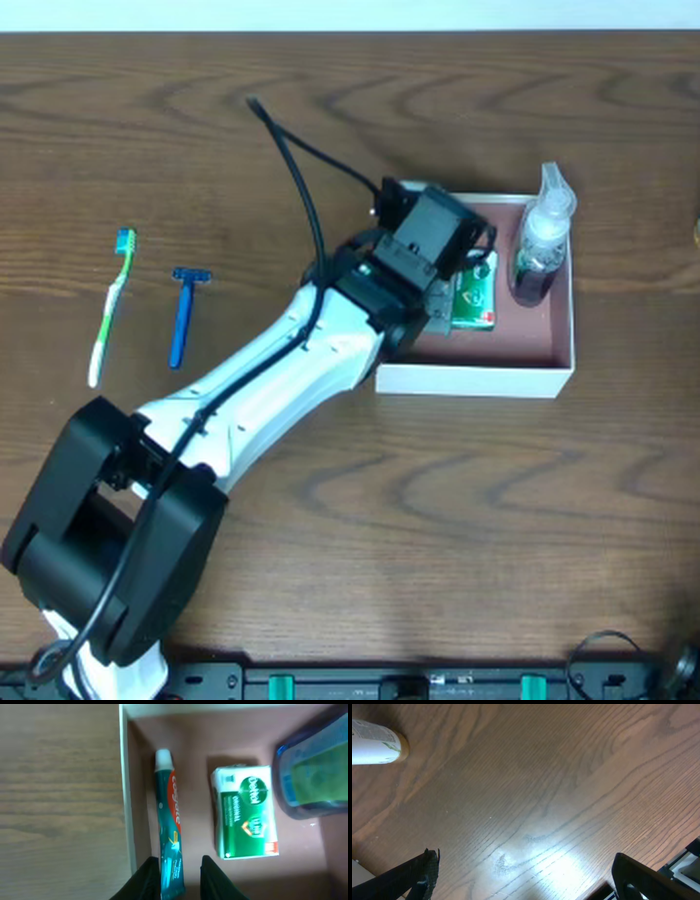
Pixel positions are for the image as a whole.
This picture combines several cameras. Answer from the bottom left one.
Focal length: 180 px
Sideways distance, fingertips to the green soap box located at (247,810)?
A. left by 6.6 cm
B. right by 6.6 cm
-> B
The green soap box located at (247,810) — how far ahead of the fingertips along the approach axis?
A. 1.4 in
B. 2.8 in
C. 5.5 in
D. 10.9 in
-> B
